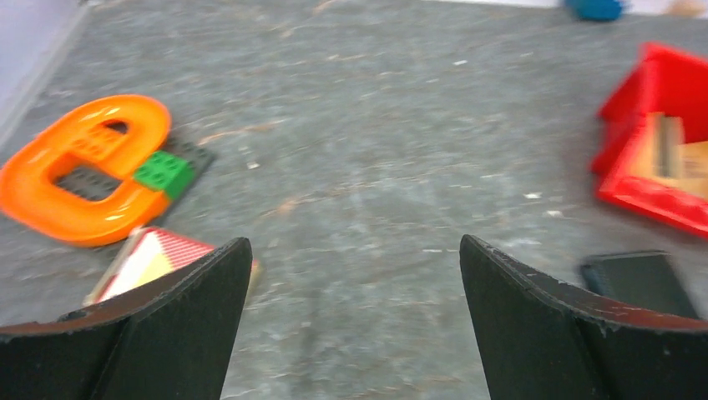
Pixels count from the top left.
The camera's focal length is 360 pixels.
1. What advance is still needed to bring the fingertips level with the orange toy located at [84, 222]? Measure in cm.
Close to 7.7 cm.
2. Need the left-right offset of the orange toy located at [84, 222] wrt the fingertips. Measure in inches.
Around 8.0 in left.
